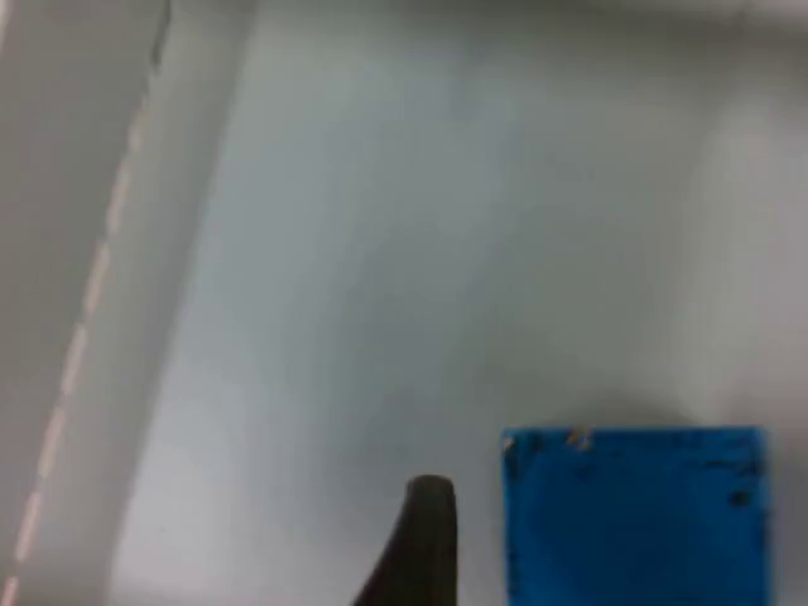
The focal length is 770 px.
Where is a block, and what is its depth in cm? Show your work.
Pixel: (631, 518)
Edges: (504, 516), (769, 516)
Size in the image = 769 - 504 = 265 px
Actual size ~ 5.3 cm
Depth = focal length * actual size / size in the image = 770 * 5.3 / 265 = 15.4 cm
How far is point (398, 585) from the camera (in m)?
0.08
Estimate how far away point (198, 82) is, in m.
0.23
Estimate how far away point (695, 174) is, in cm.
21.1
